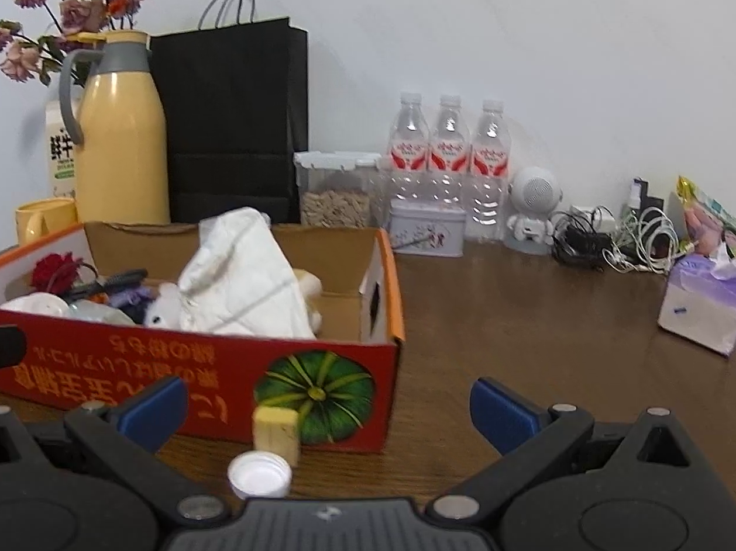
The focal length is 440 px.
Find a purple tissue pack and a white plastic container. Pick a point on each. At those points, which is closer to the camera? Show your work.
Purple tissue pack: pixel (695, 315), depth ≈ 32.1 cm
White plastic container: pixel (418, 228), depth ≈ 57.0 cm
Comparison: 32.1 < 57.0
Answer: purple tissue pack
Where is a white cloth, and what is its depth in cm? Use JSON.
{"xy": [240, 286], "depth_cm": 26.5}
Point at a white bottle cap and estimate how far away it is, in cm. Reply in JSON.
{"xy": [256, 473], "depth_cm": 19.2}
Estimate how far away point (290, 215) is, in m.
0.624
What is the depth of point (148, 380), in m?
0.211
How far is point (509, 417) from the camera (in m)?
0.107
